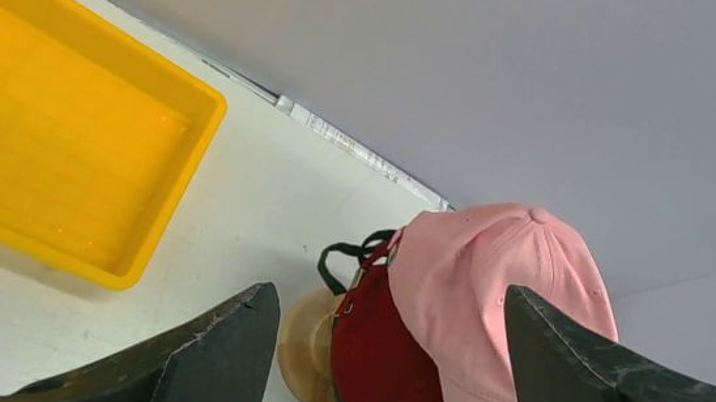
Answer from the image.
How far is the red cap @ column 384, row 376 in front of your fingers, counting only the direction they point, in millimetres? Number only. 107
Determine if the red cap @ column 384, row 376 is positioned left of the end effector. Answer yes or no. yes
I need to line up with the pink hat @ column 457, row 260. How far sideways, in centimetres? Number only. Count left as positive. -4
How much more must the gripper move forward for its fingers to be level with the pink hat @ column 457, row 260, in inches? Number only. 6
